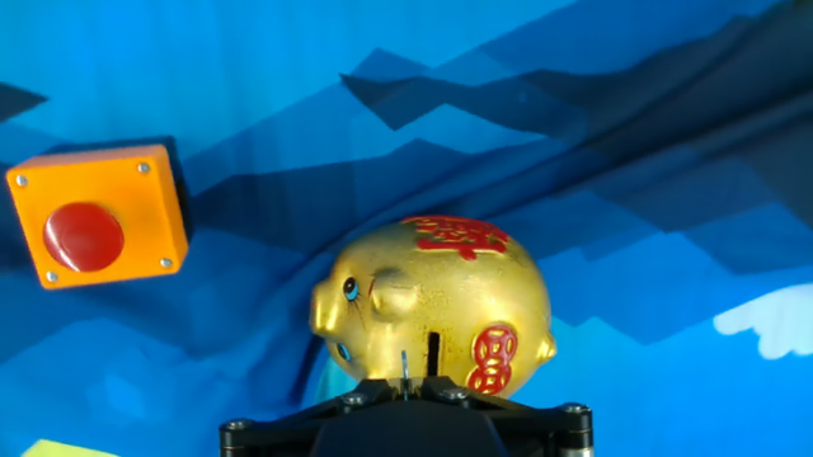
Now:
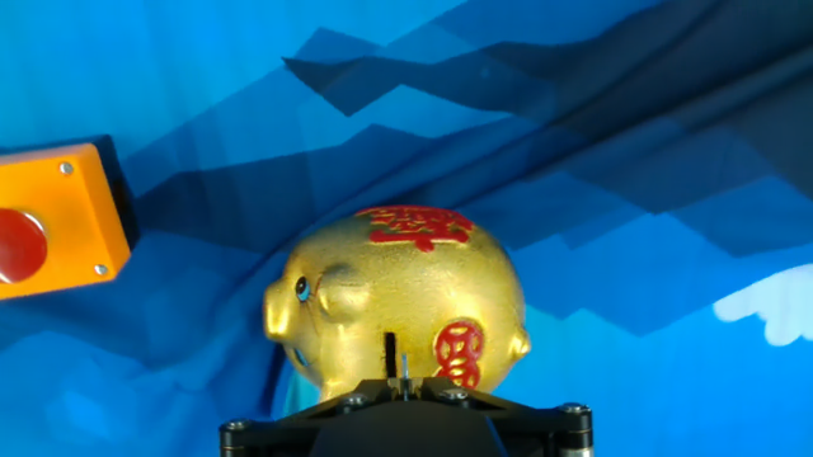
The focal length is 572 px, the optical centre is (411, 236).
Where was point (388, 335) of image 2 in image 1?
[432, 335]
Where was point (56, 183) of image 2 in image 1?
[133, 181]
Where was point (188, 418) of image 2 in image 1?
[223, 405]
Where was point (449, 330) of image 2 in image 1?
[487, 333]
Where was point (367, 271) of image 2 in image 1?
[416, 275]
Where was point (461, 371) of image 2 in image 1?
[495, 370]
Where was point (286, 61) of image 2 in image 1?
[343, 77]
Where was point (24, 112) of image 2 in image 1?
[96, 111]
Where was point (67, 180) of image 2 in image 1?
[144, 179]
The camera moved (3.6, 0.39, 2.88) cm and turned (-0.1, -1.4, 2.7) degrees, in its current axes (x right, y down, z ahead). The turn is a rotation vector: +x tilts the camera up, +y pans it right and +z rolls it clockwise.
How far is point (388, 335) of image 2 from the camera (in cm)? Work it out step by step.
In image 1: (432, 335)
Lens distortion: small
Without the rotation = (432, 335) rotated by (0.1, 1.4, -2.7) degrees = (451, 333)
Shift in x = 451 − 388 = 63 px
Pixels from centre = 451 − 411 = 40 px
Depth = (focal length × move right − pixels from centre × move ahead) / shift = (572 × 3.6 − 40 × 2.88) / 63 = (2059.2 − 115.2) / 63 = 1944 / 63 = 30.9 cm
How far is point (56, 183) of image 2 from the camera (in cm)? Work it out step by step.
In image 1: (133, 181)
Lens distortion: small
Without the rotation = (133, 181) rotated by (0.1, 1.4, -2.7) degrees = (148, 193)
Shift in x = 148 − 56 = 92 px
Pixels from centre = 148 − 411 = -263 px
Depth = (focal length × move right − pixels from centre × move ahead) / shift = (572 × 3.6 − (-263) × 2.88) / 92 = (2059.2 − (-757.44)) / 92 = 2816.64 / 92 = 30.6 cm
